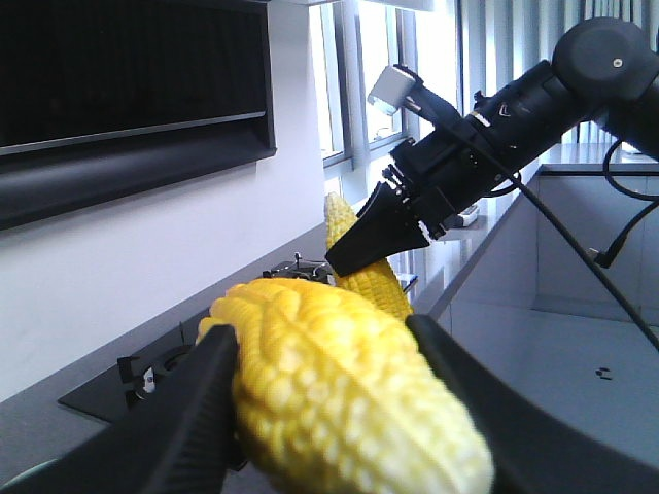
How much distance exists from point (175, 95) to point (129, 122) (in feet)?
0.410

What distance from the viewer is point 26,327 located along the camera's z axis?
90.6 cm

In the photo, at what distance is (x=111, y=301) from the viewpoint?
104.8cm

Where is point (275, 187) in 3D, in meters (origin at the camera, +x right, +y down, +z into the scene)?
(-0.115, -0.119, 1.446)

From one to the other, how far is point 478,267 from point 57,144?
39.04 inches

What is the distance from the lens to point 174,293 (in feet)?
3.891

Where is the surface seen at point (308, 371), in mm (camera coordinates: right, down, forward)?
(-1, 23, 81)

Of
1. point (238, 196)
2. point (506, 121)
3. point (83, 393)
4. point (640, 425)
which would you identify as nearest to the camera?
point (506, 121)

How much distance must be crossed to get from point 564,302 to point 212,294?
1747 mm

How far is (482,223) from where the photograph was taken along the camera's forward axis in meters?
1.463

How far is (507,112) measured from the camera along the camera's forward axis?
365 mm

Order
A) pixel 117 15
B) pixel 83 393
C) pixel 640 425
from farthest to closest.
pixel 640 425
pixel 117 15
pixel 83 393

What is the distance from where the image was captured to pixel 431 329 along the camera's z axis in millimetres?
97

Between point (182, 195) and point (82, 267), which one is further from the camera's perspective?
point (182, 195)

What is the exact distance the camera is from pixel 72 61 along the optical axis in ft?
2.840

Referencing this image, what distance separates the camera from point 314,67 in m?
1.523

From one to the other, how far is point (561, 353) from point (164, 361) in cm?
176.5

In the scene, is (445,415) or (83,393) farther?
(83,393)

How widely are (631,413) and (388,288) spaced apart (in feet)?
5.772

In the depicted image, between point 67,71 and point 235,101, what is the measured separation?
39.1 cm

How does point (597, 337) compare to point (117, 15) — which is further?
point (597, 337)

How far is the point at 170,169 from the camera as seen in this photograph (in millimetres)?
1073

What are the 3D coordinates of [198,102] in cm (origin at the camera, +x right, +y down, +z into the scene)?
(-25.3, -27.4, 109.3)
